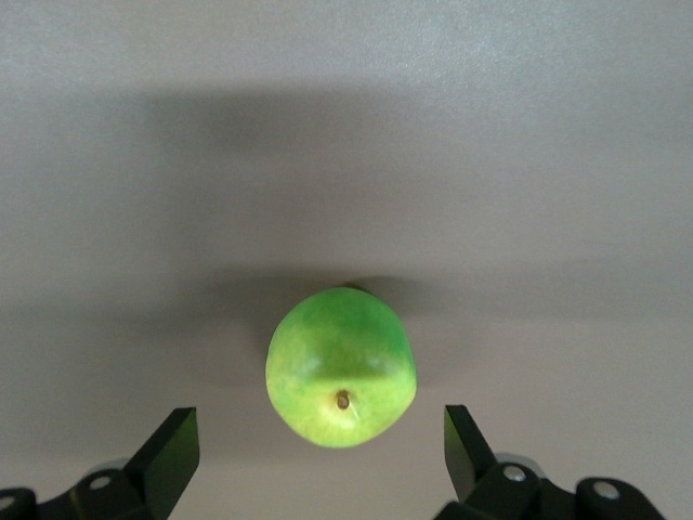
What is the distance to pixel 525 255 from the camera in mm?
241

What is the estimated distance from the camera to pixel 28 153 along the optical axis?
22.8 centimetres

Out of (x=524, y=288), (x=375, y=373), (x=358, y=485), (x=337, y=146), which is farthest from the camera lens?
(x=358, y=485)

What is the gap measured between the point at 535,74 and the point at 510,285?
11.5 cm

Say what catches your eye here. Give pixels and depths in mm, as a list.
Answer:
- apple (341, 374): 200 mm

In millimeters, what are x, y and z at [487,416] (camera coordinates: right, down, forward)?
(97, 108, 290)

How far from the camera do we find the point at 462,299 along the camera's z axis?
0.254 m

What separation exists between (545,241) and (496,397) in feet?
0.373

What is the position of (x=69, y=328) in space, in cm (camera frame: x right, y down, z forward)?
(-18.4, 4.4, 27.4)

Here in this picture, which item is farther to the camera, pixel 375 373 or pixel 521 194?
pixel 521 194

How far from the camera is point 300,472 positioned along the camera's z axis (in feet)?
1.047

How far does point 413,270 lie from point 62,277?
0.711 ft

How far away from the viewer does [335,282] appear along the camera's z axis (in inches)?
9.96

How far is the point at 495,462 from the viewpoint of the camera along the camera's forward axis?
0.374 ft

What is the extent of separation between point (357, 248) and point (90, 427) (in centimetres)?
24.6

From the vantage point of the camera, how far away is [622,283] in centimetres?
24.6

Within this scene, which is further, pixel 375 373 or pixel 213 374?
pixel 213 374

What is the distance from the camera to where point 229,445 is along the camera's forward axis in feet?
1.020
